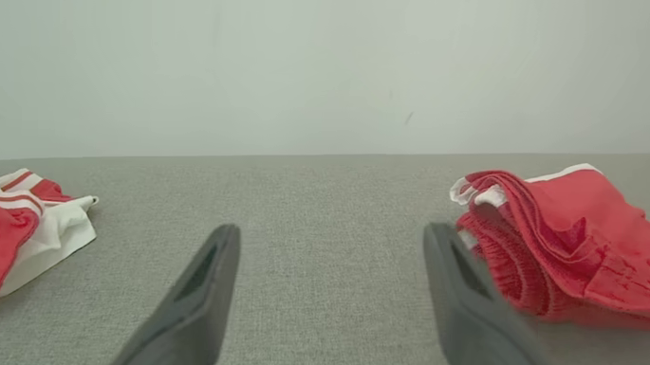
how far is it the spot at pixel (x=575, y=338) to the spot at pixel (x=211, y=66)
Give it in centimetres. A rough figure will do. Best guess: 55 centimetres.
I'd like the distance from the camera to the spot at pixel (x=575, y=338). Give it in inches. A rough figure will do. It's about 11 inches away.
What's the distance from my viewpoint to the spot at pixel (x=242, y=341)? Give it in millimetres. Approximately 255 millimetres.
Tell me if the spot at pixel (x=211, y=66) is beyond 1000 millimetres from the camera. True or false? False.
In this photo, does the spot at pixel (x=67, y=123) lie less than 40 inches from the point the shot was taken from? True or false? True.
